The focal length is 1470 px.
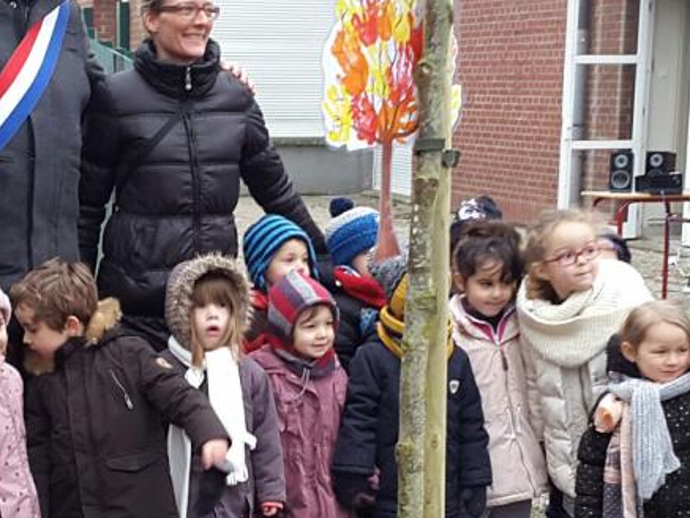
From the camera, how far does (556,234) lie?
4439 millimetres

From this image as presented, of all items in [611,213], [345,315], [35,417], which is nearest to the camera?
[35,417]

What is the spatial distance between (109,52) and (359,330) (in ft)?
26.2

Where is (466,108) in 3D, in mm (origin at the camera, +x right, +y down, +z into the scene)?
(1332, -1657, 16478)

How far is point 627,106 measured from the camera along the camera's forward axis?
47.6 ft

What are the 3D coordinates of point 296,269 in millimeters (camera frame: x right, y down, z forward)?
(-150, 32, 4472)

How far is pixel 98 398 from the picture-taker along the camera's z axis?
389 centimetres

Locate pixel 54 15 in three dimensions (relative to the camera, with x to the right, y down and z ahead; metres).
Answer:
(-0.80, -0.67, 4.05)

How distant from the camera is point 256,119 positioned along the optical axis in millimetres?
4694

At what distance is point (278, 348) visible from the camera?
4386mm

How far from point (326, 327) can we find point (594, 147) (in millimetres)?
10235

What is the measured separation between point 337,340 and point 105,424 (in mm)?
924

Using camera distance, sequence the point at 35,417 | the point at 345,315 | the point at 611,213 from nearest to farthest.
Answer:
1. the point at 35,417
2. the point at 345,315
3. the point at 611,213

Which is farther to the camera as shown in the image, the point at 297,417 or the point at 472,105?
the point at 472,105

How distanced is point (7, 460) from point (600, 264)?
192cm

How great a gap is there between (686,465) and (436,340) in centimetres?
149

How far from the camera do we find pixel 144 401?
3.93m

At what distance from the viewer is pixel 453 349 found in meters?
4.33

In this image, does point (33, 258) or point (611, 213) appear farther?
point (611, 213)

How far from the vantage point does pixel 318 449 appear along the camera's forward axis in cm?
432

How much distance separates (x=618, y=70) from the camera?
14441 mm

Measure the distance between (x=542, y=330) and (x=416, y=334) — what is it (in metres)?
1.71

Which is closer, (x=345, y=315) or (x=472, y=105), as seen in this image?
(x=345, y=315)
